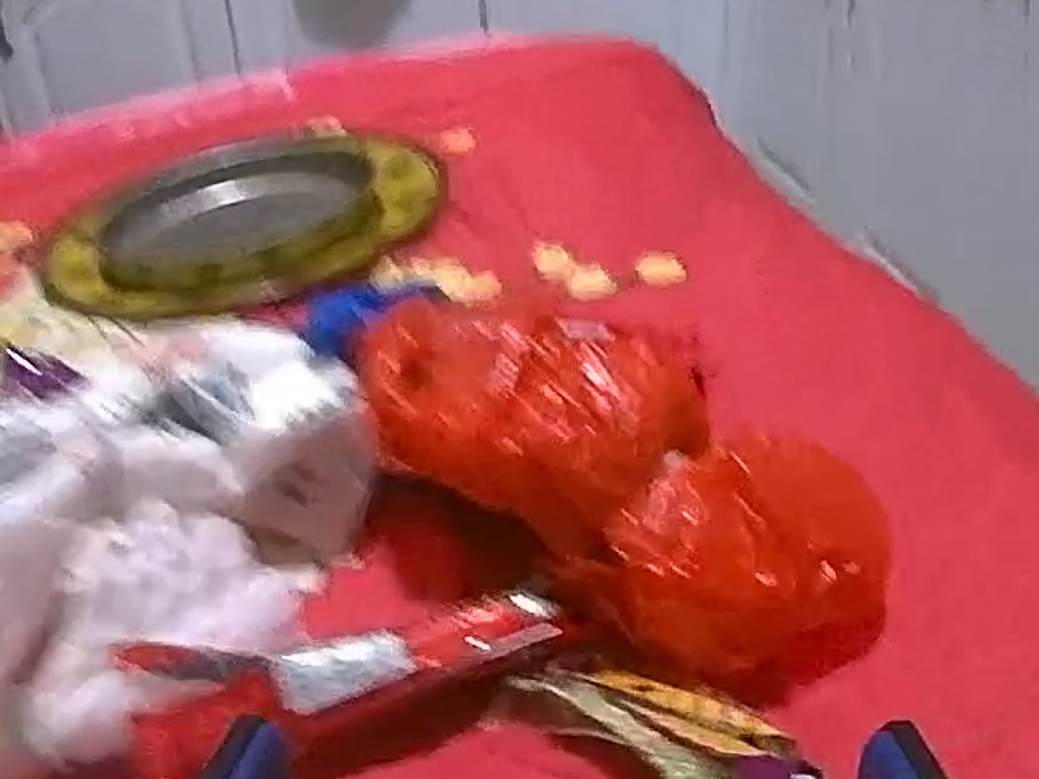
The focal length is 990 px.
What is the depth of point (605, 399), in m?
0.214
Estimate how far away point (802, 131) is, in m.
1.409
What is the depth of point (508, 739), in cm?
21.5
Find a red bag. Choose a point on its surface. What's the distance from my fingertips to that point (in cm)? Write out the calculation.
Where the fingertips would meet: at (584, 759), depth ≈ 12.9 cm
Red bag: at (543, 416), depth ≈ 21.1 cm
Forward = object depth - fingertip depth = 21.1 - 12.9 = 8.2 cm
Right of the fingertips ≈ -0.8 cm
Down from the fingertips ≈ -5.2 cm
Total distance = √(forward² + right² + down²) = √(8.2² + (-0.8)² + (-5.2)²) = 9.7 cm
